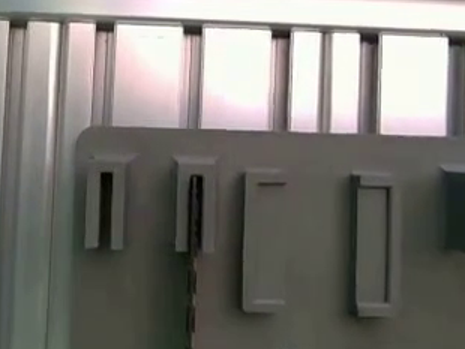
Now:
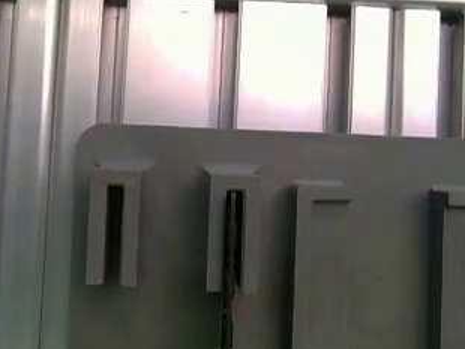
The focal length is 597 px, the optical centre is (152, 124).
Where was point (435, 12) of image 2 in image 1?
[356, 35]
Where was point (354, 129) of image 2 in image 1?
[293, 127]
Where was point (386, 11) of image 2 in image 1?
[318, 34]
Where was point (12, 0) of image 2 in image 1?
[23, 27]
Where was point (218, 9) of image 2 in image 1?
[186, 33]
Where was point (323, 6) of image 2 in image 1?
[268, 31]
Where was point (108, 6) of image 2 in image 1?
[99, 32]
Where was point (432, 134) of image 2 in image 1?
[354, 129]
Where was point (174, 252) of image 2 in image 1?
[152, 224]
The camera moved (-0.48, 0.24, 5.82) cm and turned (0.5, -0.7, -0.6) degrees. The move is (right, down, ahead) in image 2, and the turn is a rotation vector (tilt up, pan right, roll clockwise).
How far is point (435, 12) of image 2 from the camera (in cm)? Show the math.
Same point in image 1: (356, 35)
Lens distortion: small
Without the rotation = (356, 35) rotated by (-0.5, 0.7, 0.6) degrees = (365, 42)
Disparity in x = 365 − 435 = -70 px
Pixels from centre = 365 − 152 = 213 px
Depth = (focal length × move right − pixels from centre × move ahead) / disparity = (597 × (-0.48) − 213 × 5.82) / (-70) = (-286.56 − 1239.66) / (-70) = -1526.22 / (-70) = 21.8 cm
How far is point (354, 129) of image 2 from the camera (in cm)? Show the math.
Same point in image 1: (293, 127)
Lens distortion: small
Without the rotation = (293, 127) rotated by (-0.5, 0.7, 0.6) degrees = (301, 134)
Disparity in x = 301 − 354 = -53 px
Pixels from centre = 301 − 152 = 149 px
Depth = (focal length × move right − pixels from centre × move ahead) / disparity = (597 × (-0.48) − 149 × 5.82) / (-53) = (-286.56 − 867.18) / (-53) = -1153.74 / (-53) = 21.8 cm
